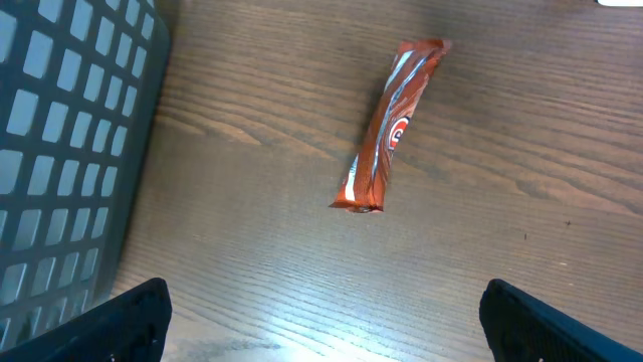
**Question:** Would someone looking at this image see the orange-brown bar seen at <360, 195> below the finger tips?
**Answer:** No.

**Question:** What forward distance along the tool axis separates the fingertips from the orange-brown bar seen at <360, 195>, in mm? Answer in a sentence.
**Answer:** In the pointing direction, the distance still to close between the jaws and the orange-brown bar seen at <360, 195> is 166 mm.

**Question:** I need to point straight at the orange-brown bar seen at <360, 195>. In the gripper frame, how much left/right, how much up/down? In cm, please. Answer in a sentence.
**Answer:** The sideways and vertical offset from the gripper's axis to the orange-brown bar seen at <360, 195> is 3.0 cm to the right and 5.6 cm down.

